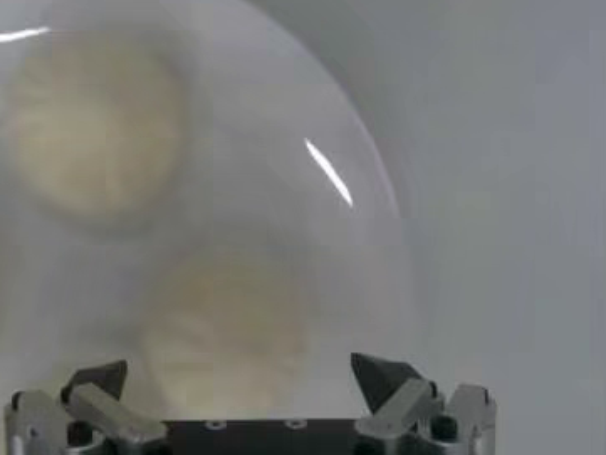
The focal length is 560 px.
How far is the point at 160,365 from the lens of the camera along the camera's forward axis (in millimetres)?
260

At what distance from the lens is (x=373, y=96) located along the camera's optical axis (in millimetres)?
327

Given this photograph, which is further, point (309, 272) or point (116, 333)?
point (309, 272)

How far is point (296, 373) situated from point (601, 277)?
9.21 inches

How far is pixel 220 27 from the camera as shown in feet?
0.855

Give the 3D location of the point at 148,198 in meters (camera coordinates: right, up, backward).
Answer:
(-0.075, 0.014, -0.262)

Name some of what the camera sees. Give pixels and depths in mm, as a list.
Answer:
- baozi (222, 318): 275 mm

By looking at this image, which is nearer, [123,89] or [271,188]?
[123,89]

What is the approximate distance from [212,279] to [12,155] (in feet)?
0.364

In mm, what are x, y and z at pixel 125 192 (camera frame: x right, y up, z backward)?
(-86, 17, -257)

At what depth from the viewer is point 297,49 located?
27.4 cm

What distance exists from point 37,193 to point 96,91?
5.5 centimetres

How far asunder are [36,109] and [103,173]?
0.041 meters

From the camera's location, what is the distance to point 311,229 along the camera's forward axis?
0.963 feet

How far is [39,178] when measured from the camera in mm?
239

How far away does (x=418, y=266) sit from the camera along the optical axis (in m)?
0.334

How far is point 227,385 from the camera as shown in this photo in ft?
0.899

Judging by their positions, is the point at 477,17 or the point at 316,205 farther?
the point at 477,17
